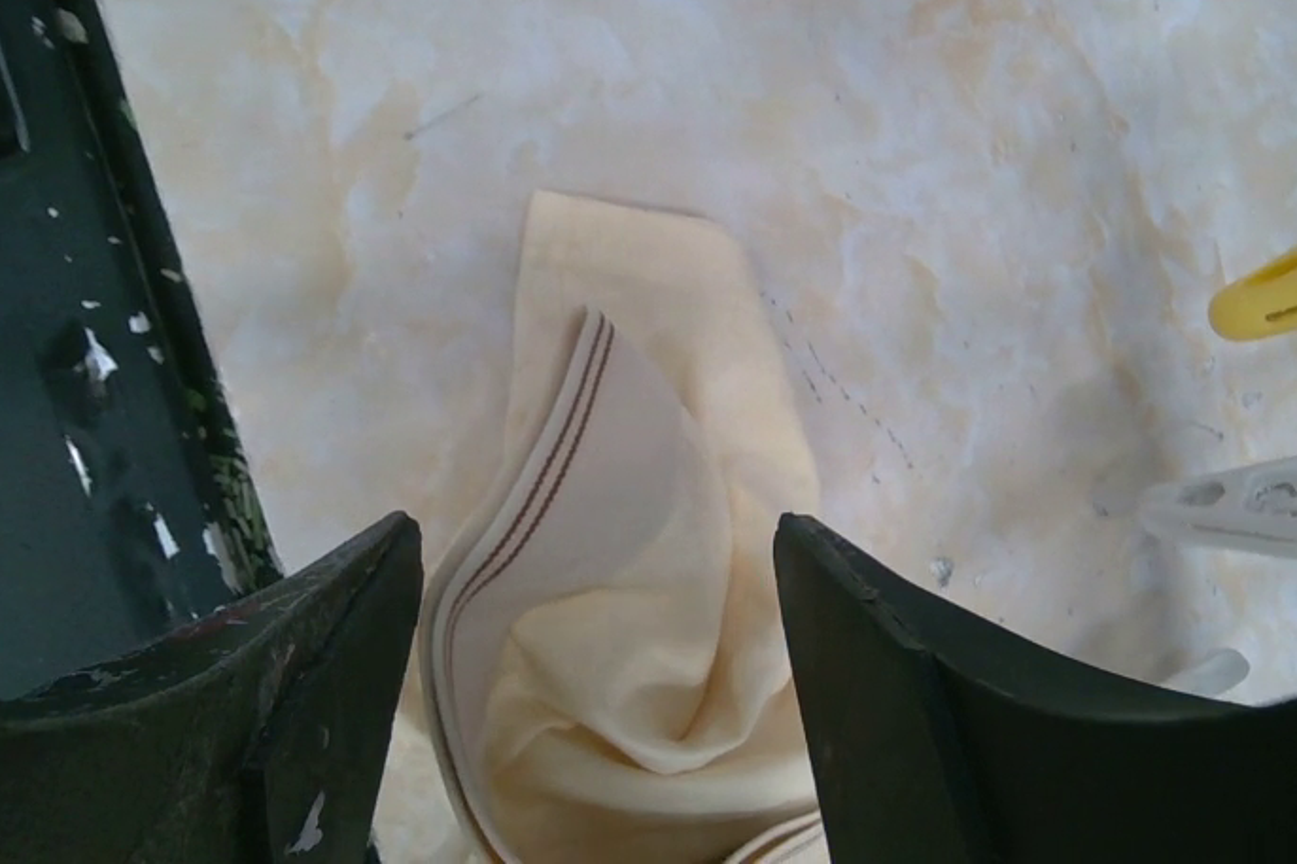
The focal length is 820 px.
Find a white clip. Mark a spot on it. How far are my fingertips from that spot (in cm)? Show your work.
Where the fingertips would meet: at (602, 529), depth: about 14.9 cm
White clip: at (1245, 509), depth: about 21.2 cm
Forward = object depth - fingertip depth = 21.2 - 14.9 = 6.3 cm
Right of the fingertips: about 16.6 cm
Down from the fingertips: about 0.4 cm
Distance = sqrt(forward^2 + right^2 + down^2) = sqrt(6.3^2 + 16.6^2 + 0.4^2) = 17.8 cm
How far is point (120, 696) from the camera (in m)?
0.07
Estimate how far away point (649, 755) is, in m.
0.17
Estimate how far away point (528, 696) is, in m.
0.17
